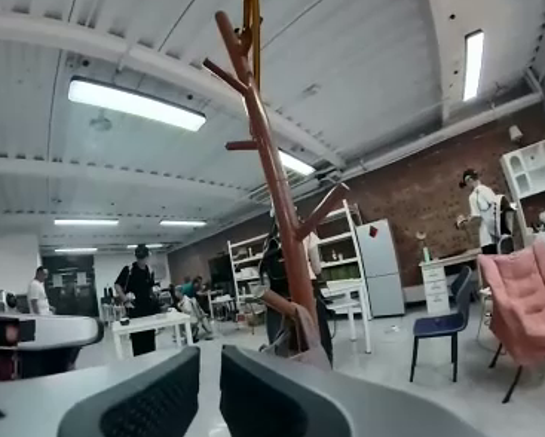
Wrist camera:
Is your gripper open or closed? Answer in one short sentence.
The gripper looks slightly open, with a narrow gap between its two dark fingers.

For the log: distance between point column 9, row 146 and the spot at column 271, row 159? Report lengths in meters. Reply in plain English.
Straight line: 3.18 m.

Quick one: depth of the spot at column 271, row 159? Report lengths in meters. Reply in plain English.
Its depth is about 0.36 m.

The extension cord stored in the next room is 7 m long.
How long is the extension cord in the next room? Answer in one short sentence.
The extension cord is 7 m long.

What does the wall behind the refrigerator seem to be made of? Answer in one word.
Brick

Compute the depth of point column 303, row 290 in camera coordinates. Report lengths in meters. Reply in plain English.
0.31 m.

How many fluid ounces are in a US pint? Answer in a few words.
16 US fluid ounces

Now find how far point column 354, row 251 is from point column 361, row 241. Report lengths in meters. Reply in plain English.
Close to 0.31 m.

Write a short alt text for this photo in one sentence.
A wide-angle view of a bright workshop-like room with a brown coat rack, tables, chairs and several people.

